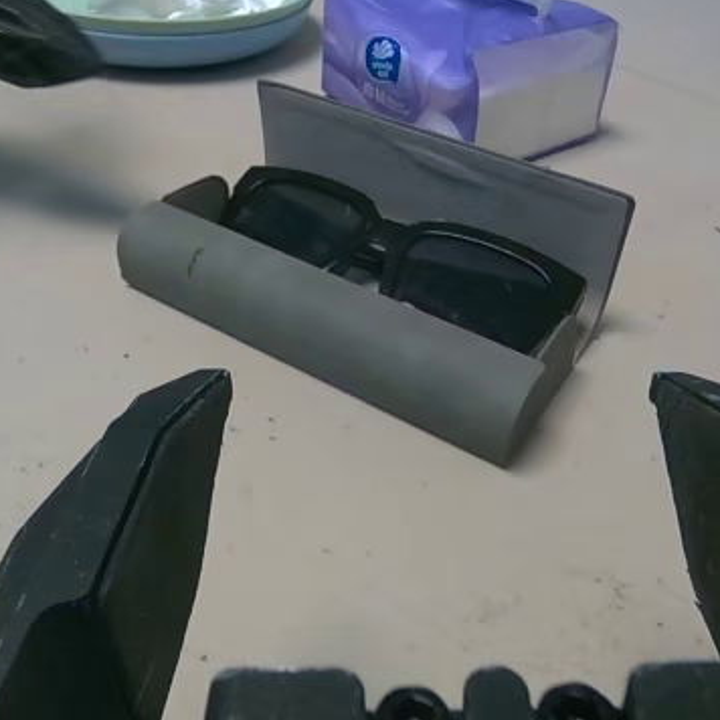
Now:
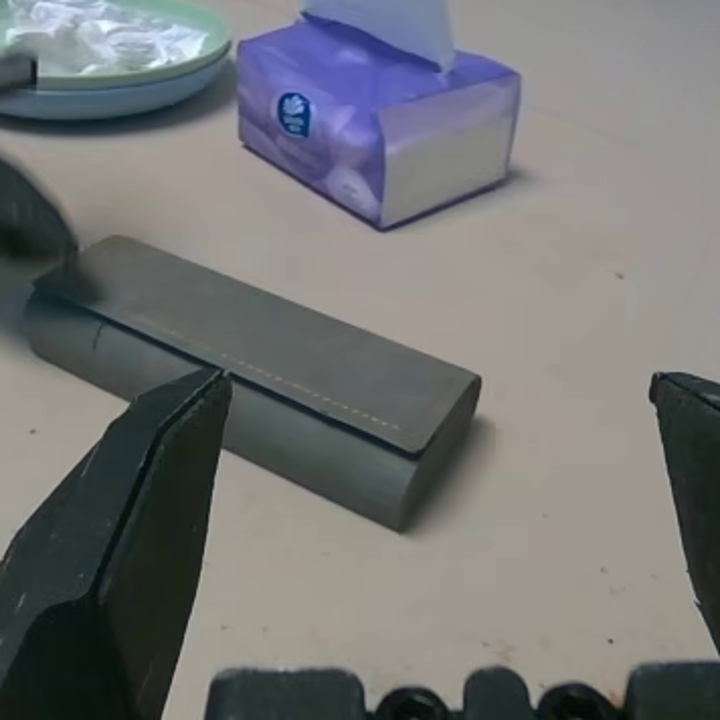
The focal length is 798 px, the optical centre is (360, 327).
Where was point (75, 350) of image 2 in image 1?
[169, 279]
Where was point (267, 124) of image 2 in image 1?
[354, 71]
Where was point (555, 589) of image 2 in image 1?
[666, 531]
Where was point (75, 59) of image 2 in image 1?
[161, 6]
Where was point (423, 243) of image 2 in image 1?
hidden
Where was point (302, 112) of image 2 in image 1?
[391, 56]
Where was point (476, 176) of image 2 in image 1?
[567, 128]
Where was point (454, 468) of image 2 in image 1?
[555, 408]
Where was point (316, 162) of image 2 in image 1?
[404, 109]
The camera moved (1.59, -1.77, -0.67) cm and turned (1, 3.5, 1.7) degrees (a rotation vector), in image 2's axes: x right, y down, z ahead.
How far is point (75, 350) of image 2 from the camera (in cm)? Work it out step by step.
Match in image 1: (169, 279)
Lens distortion: small
Without the rotation = (169, 279) rotated by (-1, -3.5, -1.7) degrees = (116, 299)
Disparity in y = 299 - 350 = -51 px
Pixels from centre = 299 - 327 = -28 px
Depth = (focal length * move down - pixels from centre * move ahead) / disparity = (798 * (-1.77) - (-28) * (-0.67)) / (-51) = (-1412.46 - 18.76) / (-51) = -1431.22 / (-51) = 28.1 cm
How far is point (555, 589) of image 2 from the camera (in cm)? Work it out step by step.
Match in image 1: (666, 531)
Lens distortion: small
Without the rotation = (666, 531) rotated by (-1, -3.5, -1.7) degrees = (618, 533)
Disparity in x = 618 - 555 = 63 px
Pixels from centre = 618 - 360 = 258 px
Depth = (focal length * move right - pixels from centre * move ahead) / disparity = (798 * 1.59 - 258 * (-0.67)) / 63 = (1268.82 - (-172.86)) / 63 = 1441.68 / 63 = 22.9 cm
